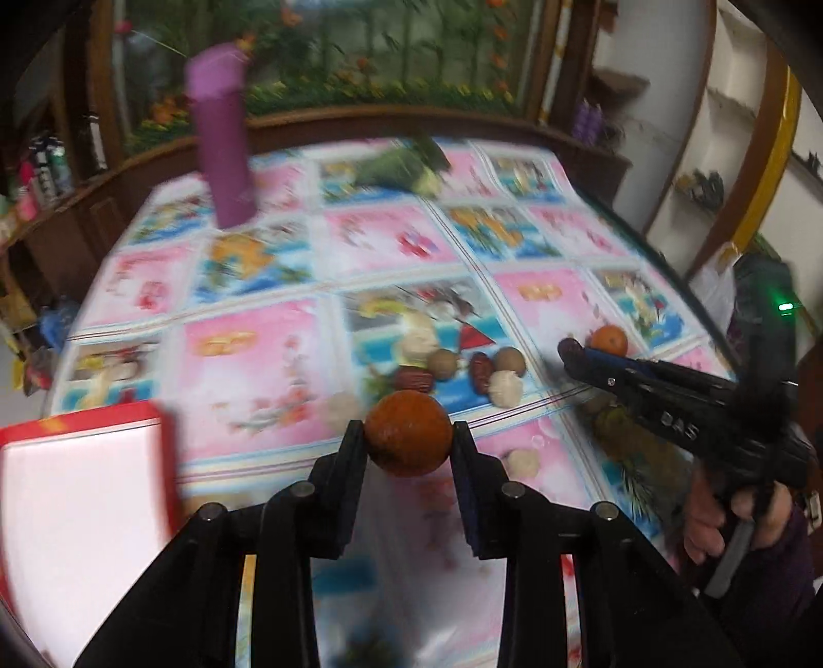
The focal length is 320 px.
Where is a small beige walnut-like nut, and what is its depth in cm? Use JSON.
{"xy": [504, 384], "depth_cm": 19.7}
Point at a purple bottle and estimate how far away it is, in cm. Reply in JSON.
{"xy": [224, 149], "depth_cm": 24.9}
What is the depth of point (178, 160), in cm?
79.9
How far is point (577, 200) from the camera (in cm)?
48.4
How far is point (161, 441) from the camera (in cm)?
14.2
